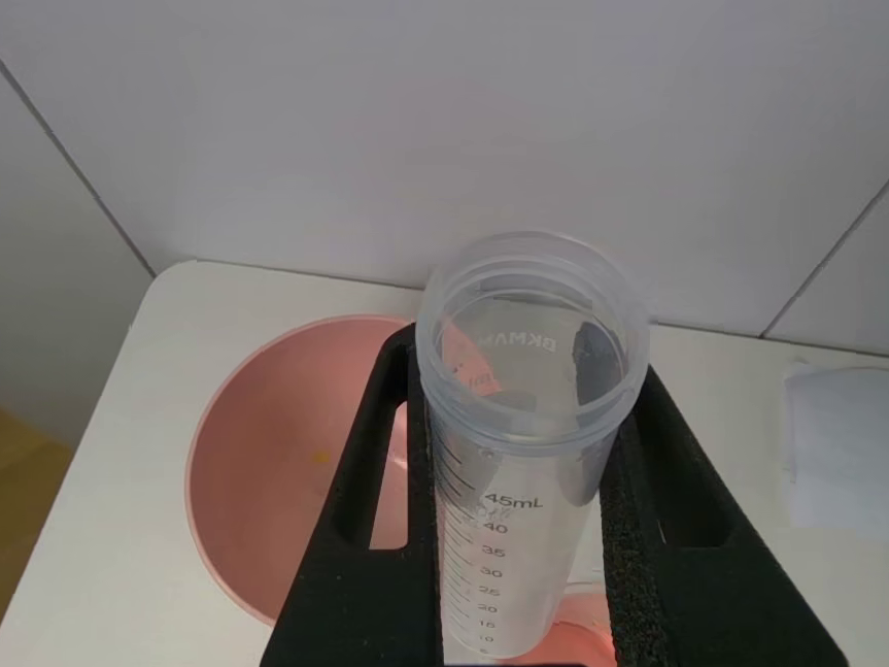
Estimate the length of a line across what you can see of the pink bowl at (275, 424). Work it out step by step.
Actual span ~ 12.8 cm
Opposite edges: (213, 575), (326, 320)
Span in pixels = sqrt((326 - 213)**2 + (575 - 320)**2) = 279 px
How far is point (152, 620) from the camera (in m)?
0.340
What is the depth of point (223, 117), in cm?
30.9
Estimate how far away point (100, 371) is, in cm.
66.7
